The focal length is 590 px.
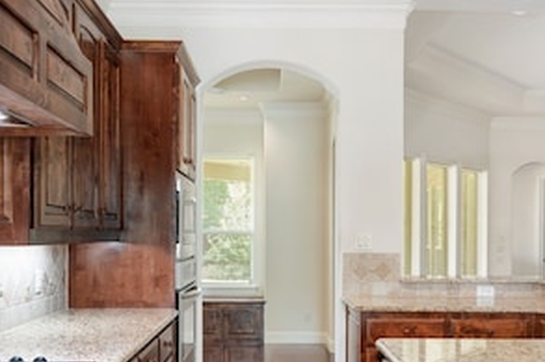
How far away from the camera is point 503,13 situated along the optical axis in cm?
497

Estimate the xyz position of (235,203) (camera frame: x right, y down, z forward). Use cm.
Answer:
(-48, 30, 752)

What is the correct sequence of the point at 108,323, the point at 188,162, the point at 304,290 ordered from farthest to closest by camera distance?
the point at 304,290, the point at 188,162, the point at 108,323

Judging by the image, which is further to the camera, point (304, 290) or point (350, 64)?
point (304, 290)

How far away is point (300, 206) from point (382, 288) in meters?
3.22

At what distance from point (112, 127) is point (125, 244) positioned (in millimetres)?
666

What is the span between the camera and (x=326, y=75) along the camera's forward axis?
4.23 m

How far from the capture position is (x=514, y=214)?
873cm

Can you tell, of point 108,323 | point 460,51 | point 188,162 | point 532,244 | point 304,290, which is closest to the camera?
point 108,323

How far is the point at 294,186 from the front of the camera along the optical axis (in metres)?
7.29

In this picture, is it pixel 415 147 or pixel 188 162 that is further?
pixel 415 147

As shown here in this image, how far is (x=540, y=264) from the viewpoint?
341 inches

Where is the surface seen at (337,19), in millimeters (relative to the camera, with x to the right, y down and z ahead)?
(452, -1112, 4250)

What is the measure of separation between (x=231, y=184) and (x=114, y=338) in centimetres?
520

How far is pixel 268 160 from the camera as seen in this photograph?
7291 millimetres

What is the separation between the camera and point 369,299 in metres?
3.93

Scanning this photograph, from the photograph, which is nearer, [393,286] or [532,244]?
[393,286]

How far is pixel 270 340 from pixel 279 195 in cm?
179

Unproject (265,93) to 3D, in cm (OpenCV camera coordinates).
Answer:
(-9, -96, 672)

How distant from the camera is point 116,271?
337 centimetres

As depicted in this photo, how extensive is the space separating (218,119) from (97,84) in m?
4.55

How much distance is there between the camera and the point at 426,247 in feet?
23.2

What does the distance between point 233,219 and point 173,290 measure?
4168mm
